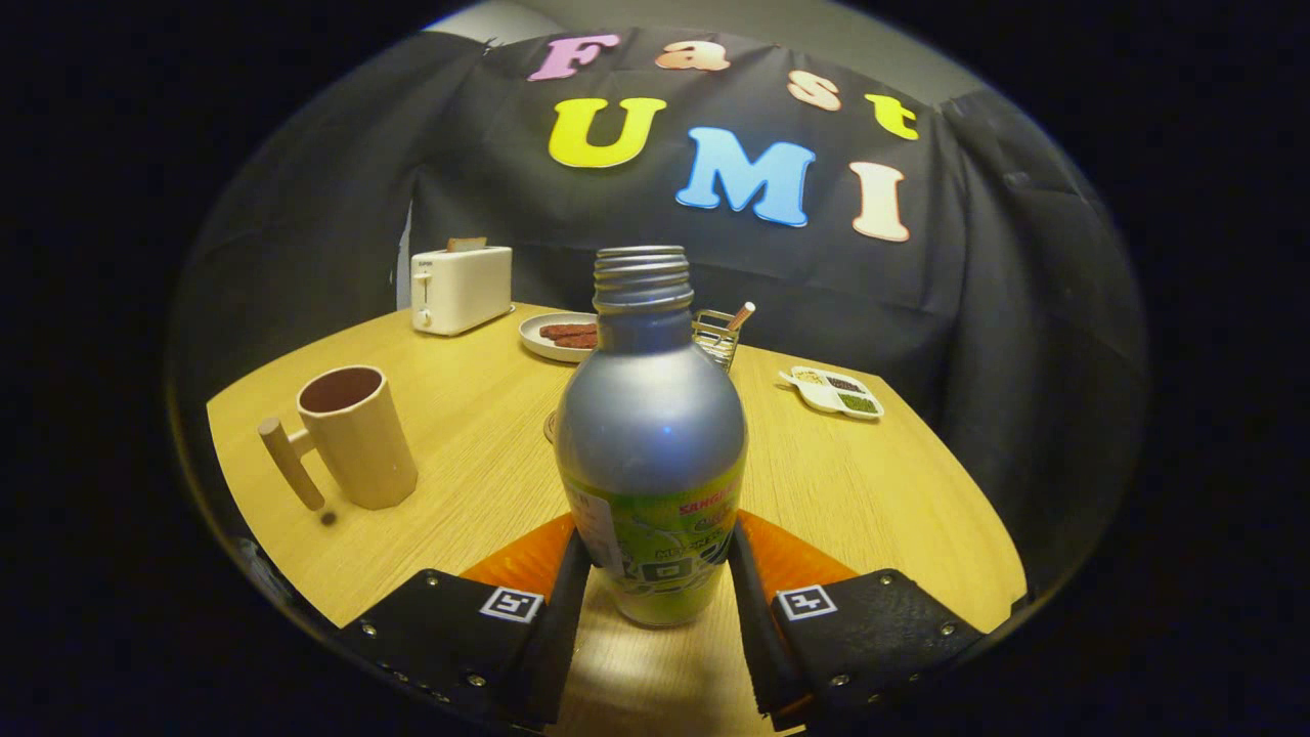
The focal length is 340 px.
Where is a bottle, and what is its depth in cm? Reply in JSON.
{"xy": [651, 440], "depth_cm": 8.2}
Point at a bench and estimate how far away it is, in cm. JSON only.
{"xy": [869, 482], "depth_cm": 28.7}
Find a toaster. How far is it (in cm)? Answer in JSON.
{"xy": [461, 289], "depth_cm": 50.3}
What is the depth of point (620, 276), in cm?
8.4
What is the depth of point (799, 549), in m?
0.101
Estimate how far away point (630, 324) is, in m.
0.087
